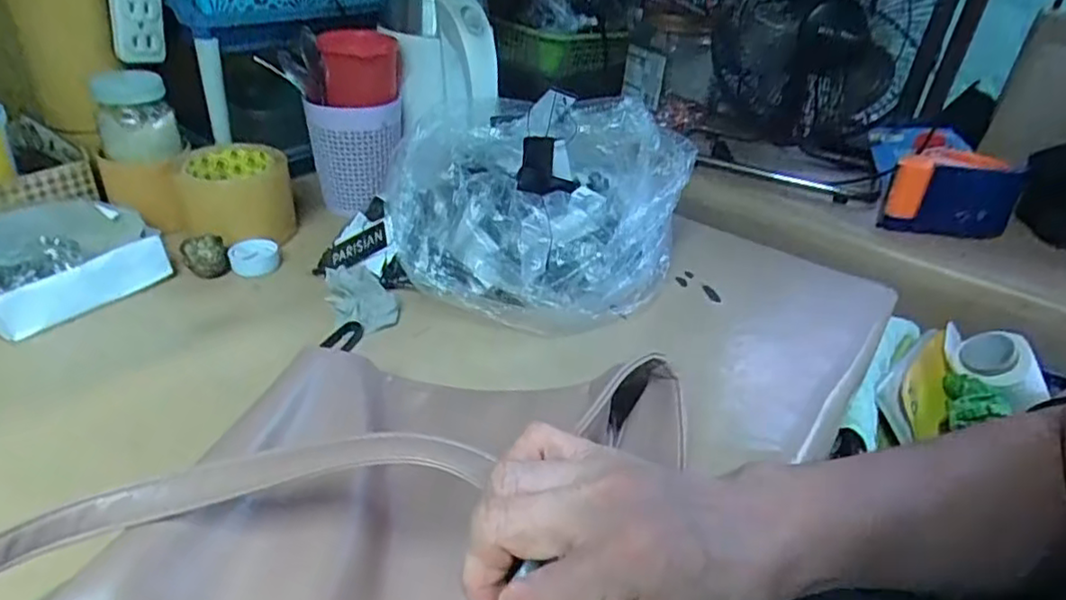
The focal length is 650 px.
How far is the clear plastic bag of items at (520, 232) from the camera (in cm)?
57.5
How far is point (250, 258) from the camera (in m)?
0.580
